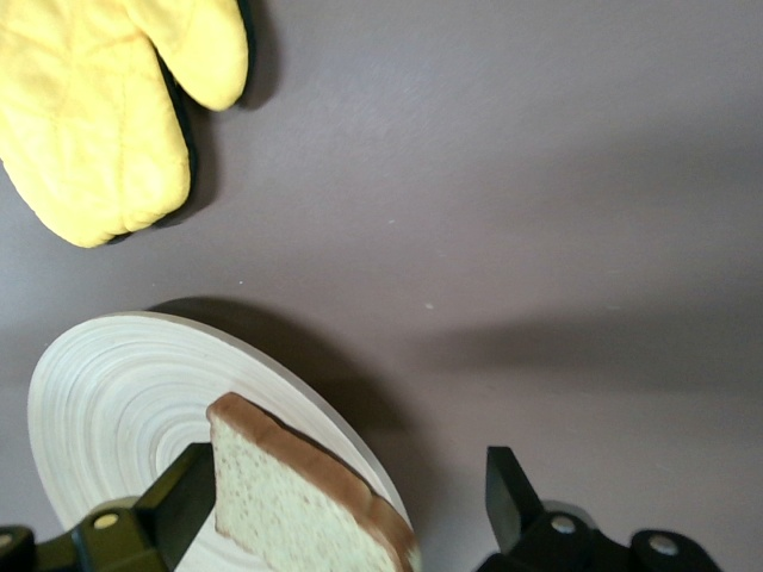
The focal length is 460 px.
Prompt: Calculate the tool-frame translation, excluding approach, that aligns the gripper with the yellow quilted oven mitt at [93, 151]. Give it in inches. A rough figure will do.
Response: 6in left, then 5in up.

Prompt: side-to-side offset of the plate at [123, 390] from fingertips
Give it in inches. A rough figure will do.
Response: 6in left.

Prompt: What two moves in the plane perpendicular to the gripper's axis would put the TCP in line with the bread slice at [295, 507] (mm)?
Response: 36mm left, then 66mm down.

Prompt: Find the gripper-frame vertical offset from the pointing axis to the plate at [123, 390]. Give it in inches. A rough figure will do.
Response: 1in down.

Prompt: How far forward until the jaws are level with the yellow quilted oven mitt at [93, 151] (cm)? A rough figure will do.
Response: 10cm.

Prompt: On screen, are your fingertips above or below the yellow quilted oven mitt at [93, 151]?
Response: Below.

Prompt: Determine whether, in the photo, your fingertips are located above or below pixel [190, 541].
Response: Above.

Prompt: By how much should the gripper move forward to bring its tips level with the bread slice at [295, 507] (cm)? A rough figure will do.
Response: 7cm.

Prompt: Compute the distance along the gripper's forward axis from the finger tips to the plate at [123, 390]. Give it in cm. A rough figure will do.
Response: 14cm.

